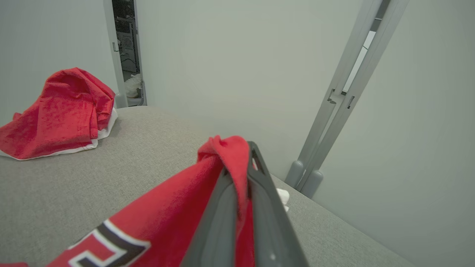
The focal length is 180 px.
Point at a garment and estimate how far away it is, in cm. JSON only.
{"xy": [69, 117], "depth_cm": 32.6}
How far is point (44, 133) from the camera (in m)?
0.296
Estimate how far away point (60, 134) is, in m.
0.307
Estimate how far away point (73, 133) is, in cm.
31.5
